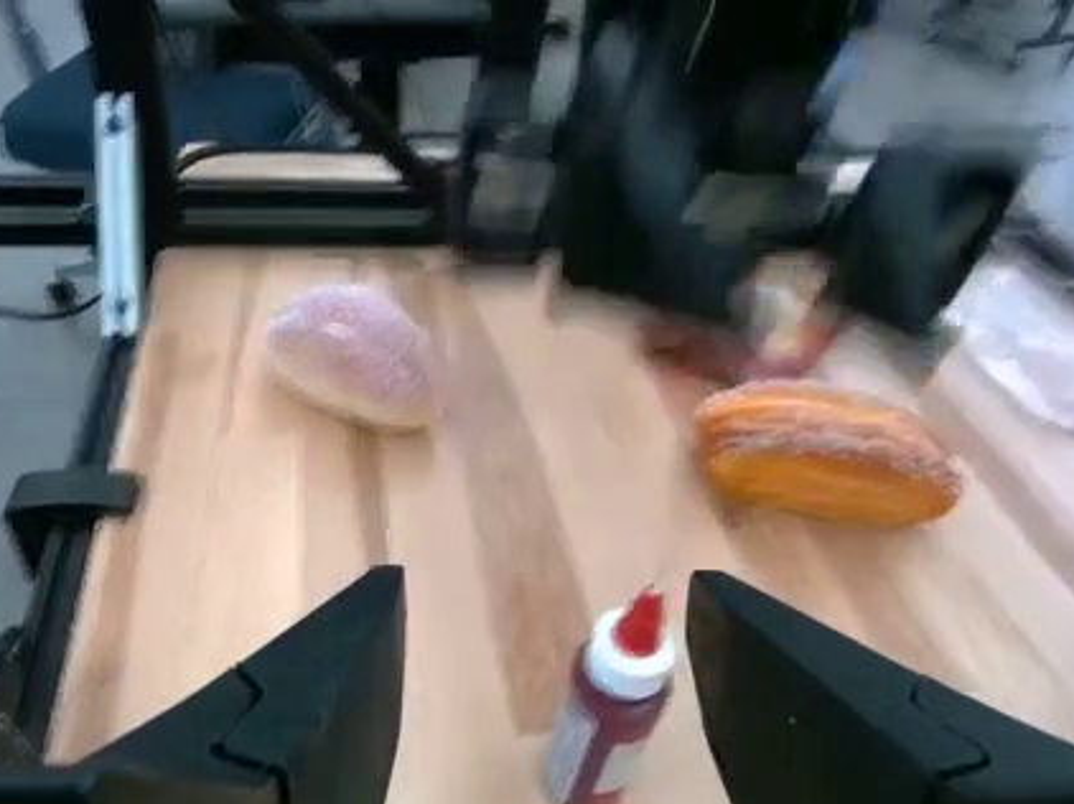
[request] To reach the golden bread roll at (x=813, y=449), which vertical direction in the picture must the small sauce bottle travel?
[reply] Up.
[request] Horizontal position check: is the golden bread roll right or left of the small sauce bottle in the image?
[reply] Right.
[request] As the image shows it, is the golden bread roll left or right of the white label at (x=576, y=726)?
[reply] Right.
